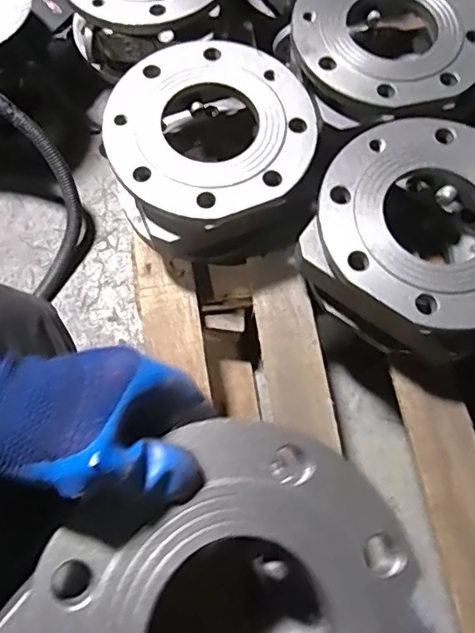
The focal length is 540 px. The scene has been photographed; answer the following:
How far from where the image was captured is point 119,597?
281 mm

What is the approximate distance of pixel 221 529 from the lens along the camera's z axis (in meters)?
0.297

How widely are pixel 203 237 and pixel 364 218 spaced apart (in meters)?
0.159

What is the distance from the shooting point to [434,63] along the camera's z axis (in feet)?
1.819

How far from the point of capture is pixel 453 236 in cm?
59.4

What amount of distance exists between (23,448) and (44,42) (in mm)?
633

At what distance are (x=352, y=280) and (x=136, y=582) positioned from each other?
12.02 inches

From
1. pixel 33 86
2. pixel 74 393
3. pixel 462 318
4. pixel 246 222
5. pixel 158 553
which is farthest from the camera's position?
pixel 33 86

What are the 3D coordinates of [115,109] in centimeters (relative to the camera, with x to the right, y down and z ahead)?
(-12.4, -21.2, 52.5)

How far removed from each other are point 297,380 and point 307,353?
31 mm

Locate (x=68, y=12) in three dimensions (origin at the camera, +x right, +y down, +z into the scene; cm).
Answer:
(-22.9, -41.4, 67.8)

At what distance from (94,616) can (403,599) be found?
6.50 inches

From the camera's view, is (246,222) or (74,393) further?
(246,222)

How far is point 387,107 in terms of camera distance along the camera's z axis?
0.543 metres

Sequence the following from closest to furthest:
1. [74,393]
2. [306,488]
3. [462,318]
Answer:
[74,393] → [306,488] → [462,318]

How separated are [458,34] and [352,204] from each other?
0.794 feet

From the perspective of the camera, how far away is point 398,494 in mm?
681

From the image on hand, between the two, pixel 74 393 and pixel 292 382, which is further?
pixel 292 382

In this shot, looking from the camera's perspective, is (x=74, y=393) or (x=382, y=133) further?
(x=382, y=133)

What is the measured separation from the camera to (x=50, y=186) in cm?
75.4

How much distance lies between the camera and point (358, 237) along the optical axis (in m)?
0.502

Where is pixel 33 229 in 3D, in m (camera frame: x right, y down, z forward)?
(-0.293, -0.126, 0.751)

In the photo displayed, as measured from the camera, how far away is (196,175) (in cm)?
51.0
